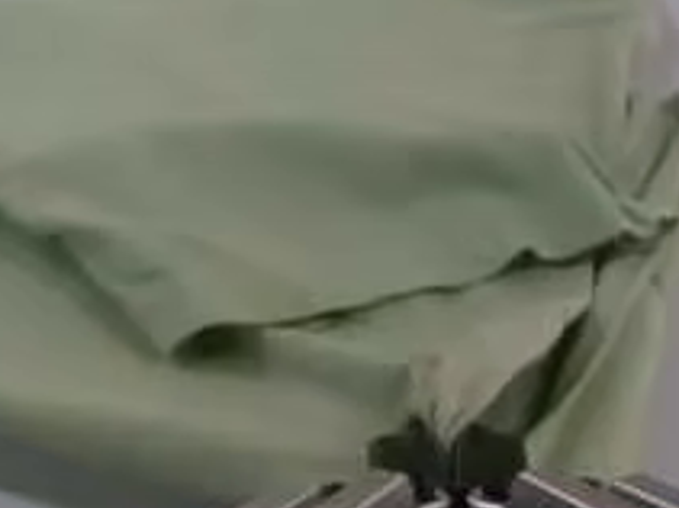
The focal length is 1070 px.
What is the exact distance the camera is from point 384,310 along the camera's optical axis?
0.29 metres

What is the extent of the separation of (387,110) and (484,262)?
7.4 centimetres

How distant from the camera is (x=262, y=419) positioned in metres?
0.28

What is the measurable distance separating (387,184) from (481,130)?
3.6 centimetres

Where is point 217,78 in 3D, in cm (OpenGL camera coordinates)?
(-4.2, 6.1, -37.2)

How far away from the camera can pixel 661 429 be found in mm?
277

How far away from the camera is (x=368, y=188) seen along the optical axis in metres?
0.32

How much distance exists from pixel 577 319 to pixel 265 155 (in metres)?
0.11

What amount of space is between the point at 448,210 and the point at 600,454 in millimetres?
88

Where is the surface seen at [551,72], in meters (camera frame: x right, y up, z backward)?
(0.076, 0.065, -0.375)

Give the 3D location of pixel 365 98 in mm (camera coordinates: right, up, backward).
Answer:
(9, 52, -357)

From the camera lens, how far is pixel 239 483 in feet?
0.87

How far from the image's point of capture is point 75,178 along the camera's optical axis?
32.5 centimetres

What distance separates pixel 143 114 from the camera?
35.1 cm

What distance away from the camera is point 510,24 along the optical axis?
402 mm

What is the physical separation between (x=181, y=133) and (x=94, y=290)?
0.06 metres

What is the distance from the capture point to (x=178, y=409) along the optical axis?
0.27 m
